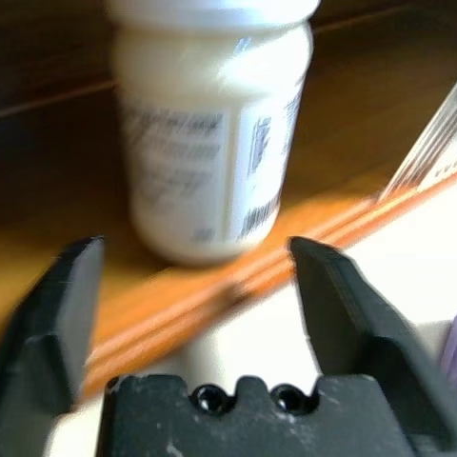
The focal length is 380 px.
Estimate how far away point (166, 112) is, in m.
0.101
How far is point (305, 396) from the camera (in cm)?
6.3
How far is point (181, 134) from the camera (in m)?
0.103
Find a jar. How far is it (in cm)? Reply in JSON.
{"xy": [208, 71], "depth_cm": 9.1}
